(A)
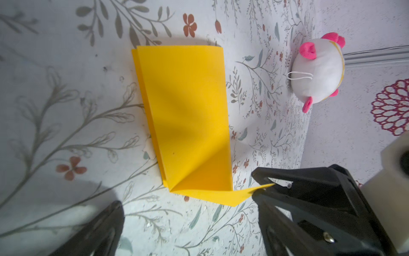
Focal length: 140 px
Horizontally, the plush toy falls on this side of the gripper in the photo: right
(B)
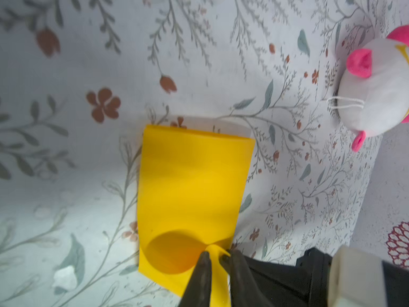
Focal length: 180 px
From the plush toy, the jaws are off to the left as seen in the photo.
